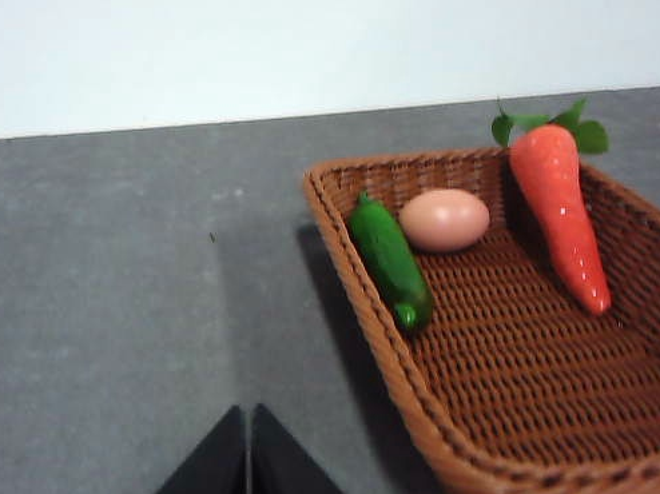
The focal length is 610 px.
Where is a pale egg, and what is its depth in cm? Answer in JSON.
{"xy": [442, 219], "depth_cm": 42.9}
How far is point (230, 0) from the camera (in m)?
0.685
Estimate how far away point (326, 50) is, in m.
0.724
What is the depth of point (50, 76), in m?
0.710
